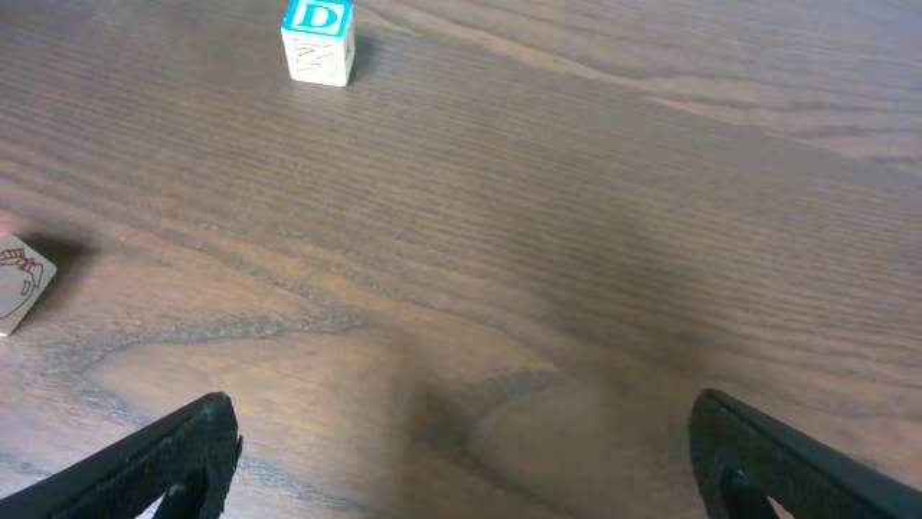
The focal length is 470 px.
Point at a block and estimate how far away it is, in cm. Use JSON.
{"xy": [319, 26], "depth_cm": 22.3}
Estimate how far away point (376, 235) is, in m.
0.210
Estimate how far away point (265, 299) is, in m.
0.189
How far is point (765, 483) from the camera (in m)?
0.070
